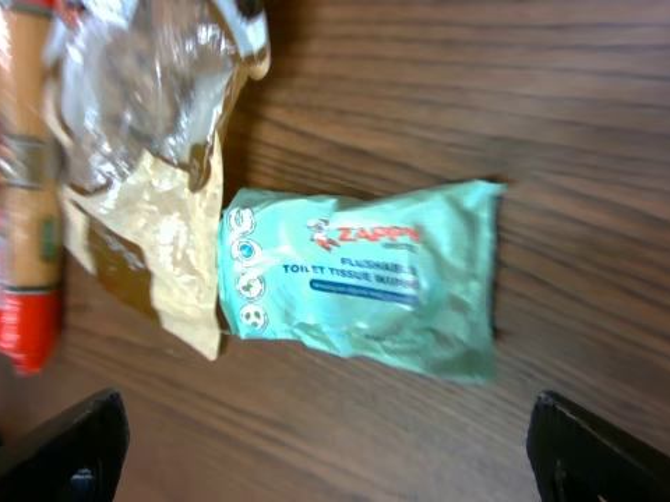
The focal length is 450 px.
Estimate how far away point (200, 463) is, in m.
0.295
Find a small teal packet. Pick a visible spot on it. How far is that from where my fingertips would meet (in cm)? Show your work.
Where the fingertips would meet: at (324, 415), depth ≈ 9.5 cm
Small teal packet: at (359, 278), depth ≈ 18.3 cm
Ahead = object depth − fingertip depth = 18.3 − 9.5 = 8.8 cm
Right of the fingertips ≈ 1.4 cm
Down from the fingertips ≈ -2.3 cm
Total distance = √(ahead² + right² + down²) = √(8.8² + 1.4² + (-2.3)²) = 9.2 cm
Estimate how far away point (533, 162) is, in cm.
16.6
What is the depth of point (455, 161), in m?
0.180
